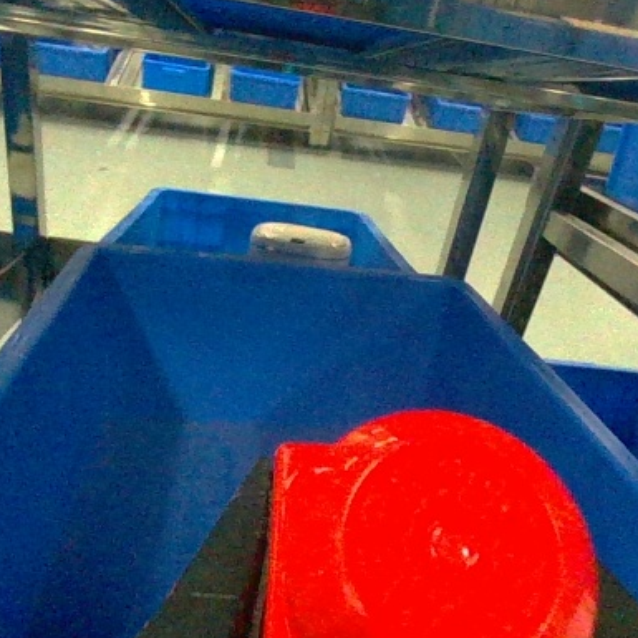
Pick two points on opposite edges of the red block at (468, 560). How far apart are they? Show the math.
True size ≈ 3.3 cm
Edges: (267, 560), (595, 560)
Size in pixels = 595 − 267 = 328 px
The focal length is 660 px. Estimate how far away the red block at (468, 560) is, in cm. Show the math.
Distance from the camera = focal length × true size / size in pixels = 660 × 3.3 / 328 = 6.6 cm
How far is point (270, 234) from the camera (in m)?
0.870
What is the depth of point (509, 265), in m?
1.064
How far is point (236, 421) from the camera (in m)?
0.660
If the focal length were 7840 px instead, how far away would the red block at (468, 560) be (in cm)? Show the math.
Distance from the camera = focal length × true size / size in pixels = 7840 × 3.3 / 328 = 78.9 cm
